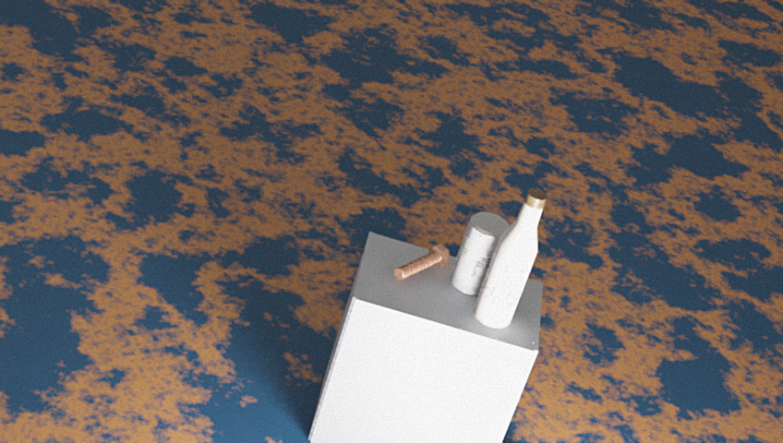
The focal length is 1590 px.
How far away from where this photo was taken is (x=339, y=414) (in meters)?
2.526

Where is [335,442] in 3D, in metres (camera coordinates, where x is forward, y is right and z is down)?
(2.557, -0.090, 0.356)

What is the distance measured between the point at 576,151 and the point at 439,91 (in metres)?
0.345

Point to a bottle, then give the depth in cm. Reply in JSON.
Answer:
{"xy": [511, 265], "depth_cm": 237.7}

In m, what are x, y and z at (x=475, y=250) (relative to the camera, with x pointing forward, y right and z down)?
(2.446, 0.129, 0.045)

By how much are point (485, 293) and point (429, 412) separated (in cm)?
22.1

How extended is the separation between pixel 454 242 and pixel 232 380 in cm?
69.2

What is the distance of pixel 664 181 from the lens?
3.601 metres

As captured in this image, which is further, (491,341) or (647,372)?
(647,372)

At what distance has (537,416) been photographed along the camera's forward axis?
2.773 m

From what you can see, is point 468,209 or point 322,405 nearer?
point 322,405

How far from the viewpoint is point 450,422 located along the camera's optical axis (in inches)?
98.69

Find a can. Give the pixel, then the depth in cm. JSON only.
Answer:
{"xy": [476, 252], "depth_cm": 244.6}

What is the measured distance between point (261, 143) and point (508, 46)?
0.928m

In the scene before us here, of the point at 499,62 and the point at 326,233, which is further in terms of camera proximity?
the point at 499,62

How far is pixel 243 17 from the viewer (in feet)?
12.190

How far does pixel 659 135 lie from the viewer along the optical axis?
3.784 m

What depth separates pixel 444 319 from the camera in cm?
242.2

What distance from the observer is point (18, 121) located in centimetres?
310.7
